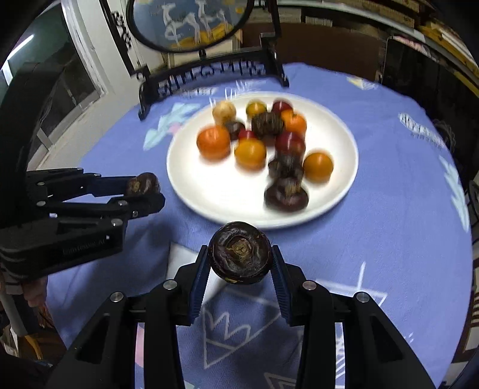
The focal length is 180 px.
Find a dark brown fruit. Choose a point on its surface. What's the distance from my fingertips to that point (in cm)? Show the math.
Where the fingertips would meet: pixel (242, 254), depth ≈ 12.9 cm
Dark brown fruit: pixel (240, 255), depth ≈ 10.5 cm
Ahead = object depth − fingertip depth = 10.5 − 12.9 = -2.4 cm
Right of the fingertips ≈ -0.1 cm
Down from the fingertips ≈ -0.6 cm
Straight-line distance = √(ahead² + right² + down²) = √((-2.4)² + (-0.1)² + (-0.6)²) = 2.5 cm
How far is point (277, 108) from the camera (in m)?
0.254
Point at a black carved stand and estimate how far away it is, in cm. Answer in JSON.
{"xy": [260, 61], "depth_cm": 37.2}
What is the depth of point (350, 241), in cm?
17.0
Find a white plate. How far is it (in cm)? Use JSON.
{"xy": [225, 193], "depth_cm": 21.8}
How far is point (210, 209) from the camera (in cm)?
18.8
